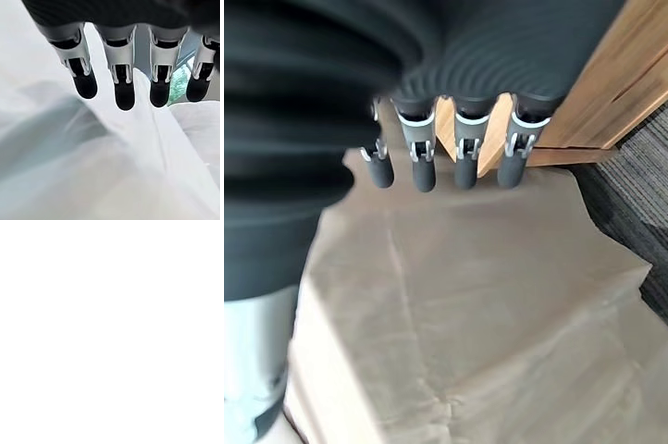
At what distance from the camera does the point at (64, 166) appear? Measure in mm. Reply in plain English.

Measured from the camera, the point at (64, 166) is 185 mm away.

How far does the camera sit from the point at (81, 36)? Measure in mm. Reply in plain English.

The range from the camera to the point at (81, 36) is 136 mm.

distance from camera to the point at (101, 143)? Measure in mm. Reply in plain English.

Seen from the camera, the point at (101, 143) lies at a depth of 218 mm.

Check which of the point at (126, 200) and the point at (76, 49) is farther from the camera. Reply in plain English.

In terms of distance to the camera, between the point at (126, 200) and the point at (76, 49) the larger belongs to the point at (126, 200).

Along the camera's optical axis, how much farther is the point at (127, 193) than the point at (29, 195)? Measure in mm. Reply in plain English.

Compared with the point at (29, 195), the point at (127, 193) is farther from the lens by 39 mm.

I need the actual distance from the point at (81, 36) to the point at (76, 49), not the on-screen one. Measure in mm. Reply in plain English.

Straight-line distance, the point at (81, 36) to the point at (76, 49): 8 mm.

